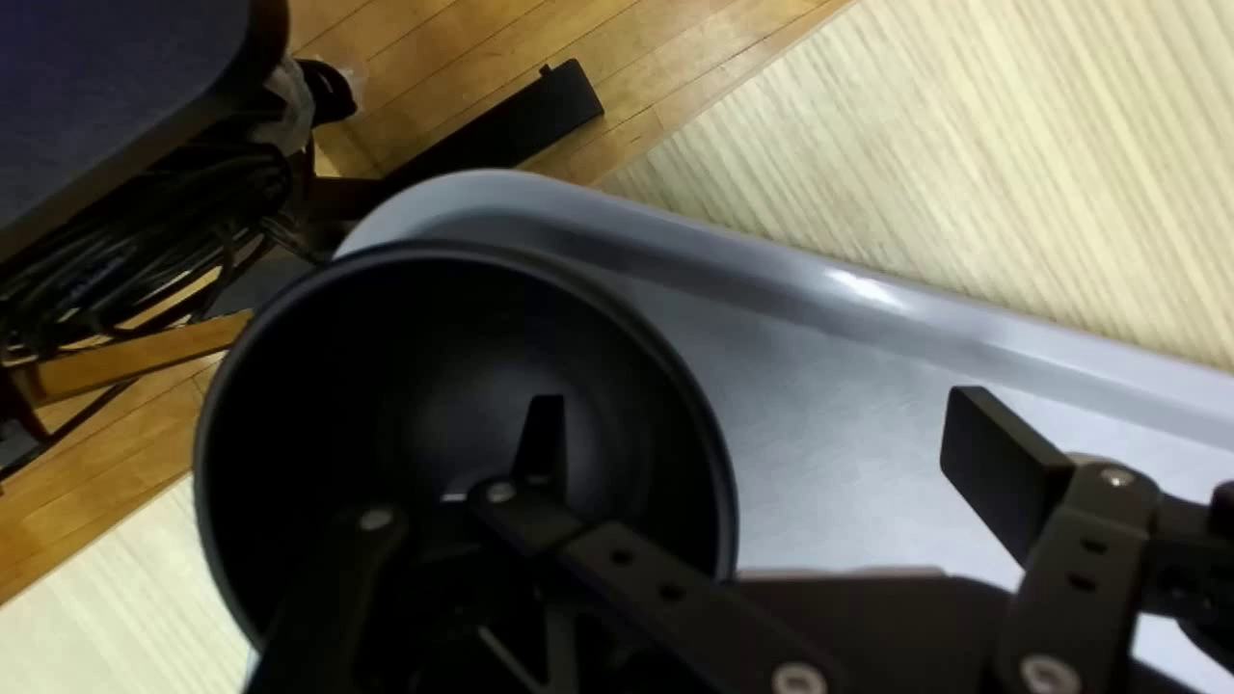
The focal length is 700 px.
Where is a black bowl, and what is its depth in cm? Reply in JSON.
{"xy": [388, 369], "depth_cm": 19.0}
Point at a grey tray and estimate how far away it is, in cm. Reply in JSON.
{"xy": [829, 348], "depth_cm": 19.8}
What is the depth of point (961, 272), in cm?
19.3
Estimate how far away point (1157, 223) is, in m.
0.185
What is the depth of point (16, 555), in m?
1.173
